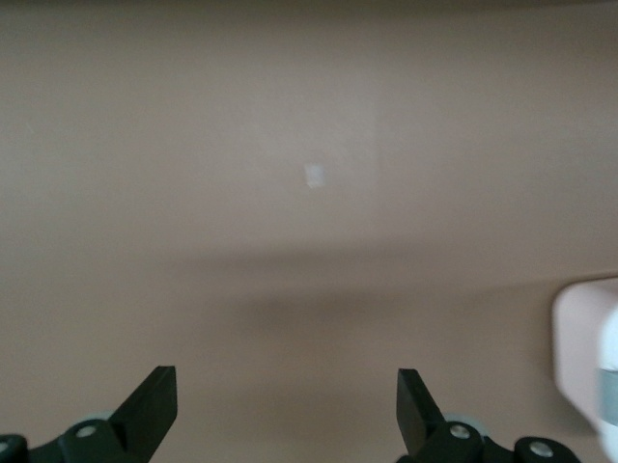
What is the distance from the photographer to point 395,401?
465 millimetres

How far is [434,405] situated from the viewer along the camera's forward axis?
120mm

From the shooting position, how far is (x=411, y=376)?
0.140m

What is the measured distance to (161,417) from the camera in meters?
0.137

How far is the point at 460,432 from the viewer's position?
4.02 inches

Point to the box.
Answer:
(579, 342)

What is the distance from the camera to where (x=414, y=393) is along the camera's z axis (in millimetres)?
126

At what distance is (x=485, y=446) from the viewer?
9.9 centimetres
